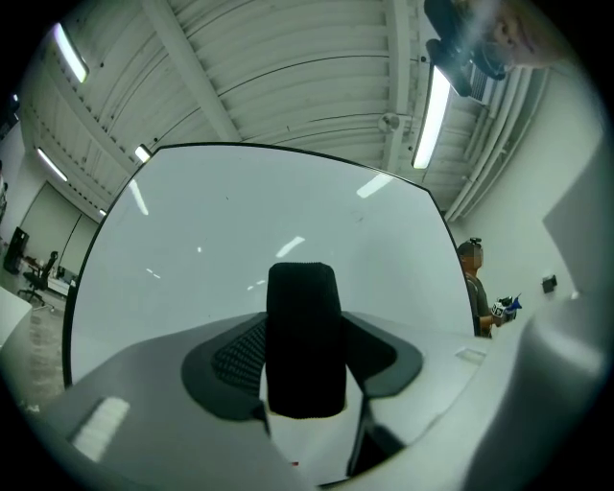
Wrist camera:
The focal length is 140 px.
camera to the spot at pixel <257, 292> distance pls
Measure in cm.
22.0
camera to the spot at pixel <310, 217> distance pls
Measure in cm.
30.6
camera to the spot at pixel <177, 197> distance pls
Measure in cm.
26.3
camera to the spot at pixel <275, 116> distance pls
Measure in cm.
108.1
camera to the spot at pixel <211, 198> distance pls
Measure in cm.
27.9
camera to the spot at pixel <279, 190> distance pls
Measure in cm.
32.4
